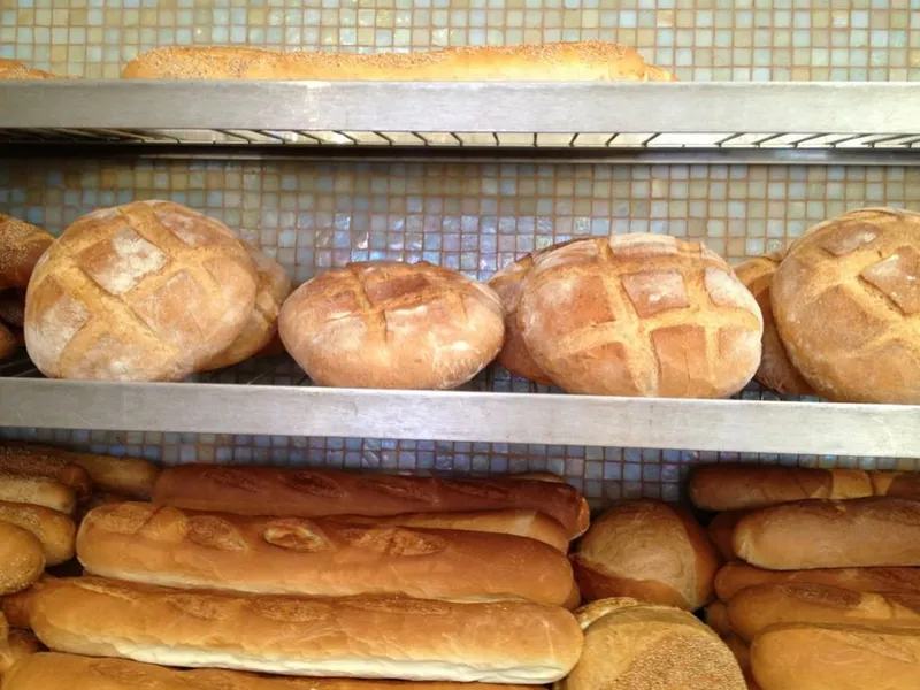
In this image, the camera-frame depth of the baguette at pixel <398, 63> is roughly 107 cm.
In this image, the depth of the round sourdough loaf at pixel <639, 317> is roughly 100 cm.
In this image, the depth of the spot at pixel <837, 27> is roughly 130 cm.
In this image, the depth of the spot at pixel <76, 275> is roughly 104 cm.
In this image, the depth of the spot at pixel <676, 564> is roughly 121 cm.
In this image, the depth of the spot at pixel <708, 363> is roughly 100 cm.
